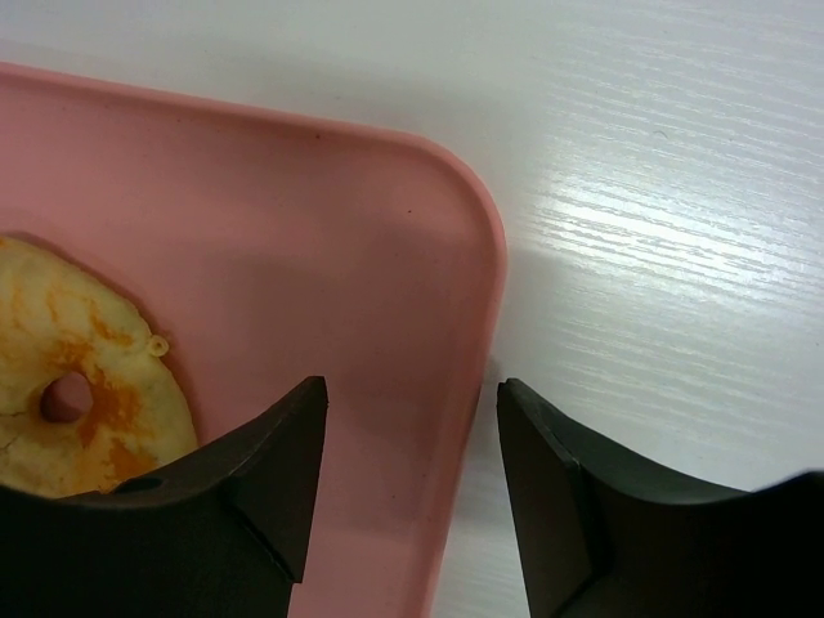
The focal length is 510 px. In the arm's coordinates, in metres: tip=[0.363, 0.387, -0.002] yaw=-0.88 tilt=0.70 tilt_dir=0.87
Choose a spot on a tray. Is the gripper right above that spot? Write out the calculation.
Tray: pixel (292, 247)
Spot straight below the gripper: (416, 380)
Gap right in the image ≈ -0.037 m
Gap up in the image ≈ 0.041 m
Image right, in the arm's axes = (cos(yaw), sin(yaw)) = (cos(-0.88), sin(-0.88)) = (0.637, -0.771)
Image up, in the arm's axes = (-sin(yaw), cos(yaw)) = (0.771, 0.637)
Move = gap right × image right + gap up × image up = -0.037 × (0.637, -0.771) + 0.041 × (0.771, 0.637) = (0.008, 0.055) m
New position = tip + move = (0.363, 0.387) + (0.008, 0.055) = (0.371, 0.442) m
Distance to move = √(0.008² + 0.055²) = 0.056 m
Lined up (within 0.02 m)? 0.056 ≥ 0.02, so no
